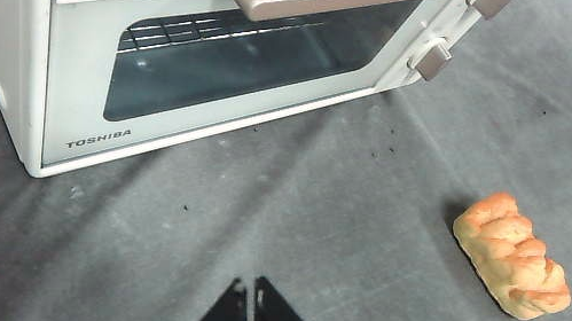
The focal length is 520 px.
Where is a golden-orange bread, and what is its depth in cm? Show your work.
Position in the image: (524, 280)
Edge pixels: (483, 280), (541, 241)
Span in the image = √((541 - 483)² + (280 - 241)²) = 70 px
Actual span ≈ 5.5 cm
Depth = focal length × actual span / span in the image = 520 × 5.5 / 70 = 40.9 cm
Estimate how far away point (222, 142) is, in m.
0.42
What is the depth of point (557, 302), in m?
0.40
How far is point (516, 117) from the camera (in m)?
0.59
